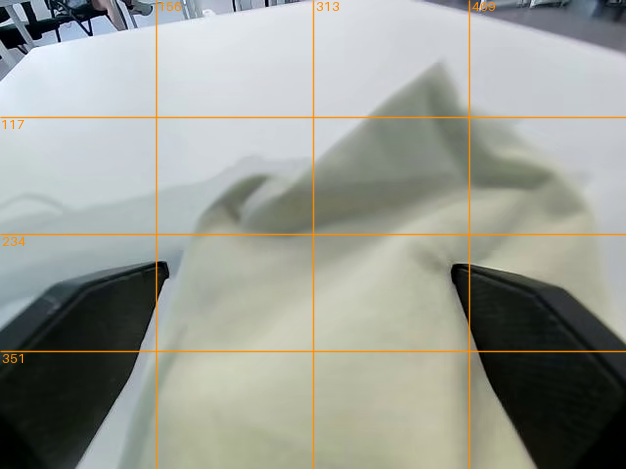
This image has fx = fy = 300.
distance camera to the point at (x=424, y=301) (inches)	3.6
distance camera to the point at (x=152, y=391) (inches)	4.0
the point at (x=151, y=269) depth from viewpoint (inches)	3.5
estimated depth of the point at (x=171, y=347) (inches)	4.3
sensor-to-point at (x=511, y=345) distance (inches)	2.8
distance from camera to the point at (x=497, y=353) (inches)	3.0
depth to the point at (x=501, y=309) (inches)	2.9
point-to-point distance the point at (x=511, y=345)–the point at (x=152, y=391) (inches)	4.3
